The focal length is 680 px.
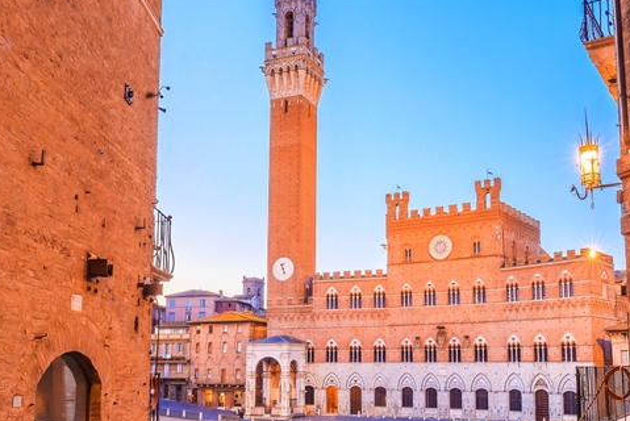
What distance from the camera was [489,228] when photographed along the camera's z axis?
4954 centimetres

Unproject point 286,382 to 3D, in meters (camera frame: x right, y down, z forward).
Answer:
(-2.04, 13.21, 52.55)

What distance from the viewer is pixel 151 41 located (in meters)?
9.79

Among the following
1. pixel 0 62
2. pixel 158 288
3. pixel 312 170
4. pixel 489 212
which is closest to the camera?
pixel 0 62

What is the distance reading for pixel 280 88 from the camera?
197 ft

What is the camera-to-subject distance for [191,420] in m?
46.2

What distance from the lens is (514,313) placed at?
46277 millimetres

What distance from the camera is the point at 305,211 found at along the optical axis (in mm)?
57077

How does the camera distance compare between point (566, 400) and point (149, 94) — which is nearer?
point (149, 94)

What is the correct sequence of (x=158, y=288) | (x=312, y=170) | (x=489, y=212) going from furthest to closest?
(x=312, y=170), (x=489, y=212), (x=158, y=288)

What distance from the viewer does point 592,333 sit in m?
42.7

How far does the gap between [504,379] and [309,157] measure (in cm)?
2481

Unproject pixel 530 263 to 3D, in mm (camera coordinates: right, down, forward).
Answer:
(15300, 3793, 46625)

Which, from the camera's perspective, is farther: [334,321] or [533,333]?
[334,321]

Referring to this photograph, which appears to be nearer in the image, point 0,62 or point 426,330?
point 0,62

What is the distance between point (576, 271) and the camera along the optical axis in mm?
43987

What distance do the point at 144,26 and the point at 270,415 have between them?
4606cm

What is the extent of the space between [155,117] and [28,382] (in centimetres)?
476

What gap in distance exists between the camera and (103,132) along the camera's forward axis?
793cm

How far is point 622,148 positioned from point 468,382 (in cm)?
4078

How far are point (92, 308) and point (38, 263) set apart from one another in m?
1.30

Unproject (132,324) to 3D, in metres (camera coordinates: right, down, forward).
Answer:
(-2.19, 1.41, 8.72)

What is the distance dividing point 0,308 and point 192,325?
59284 mm
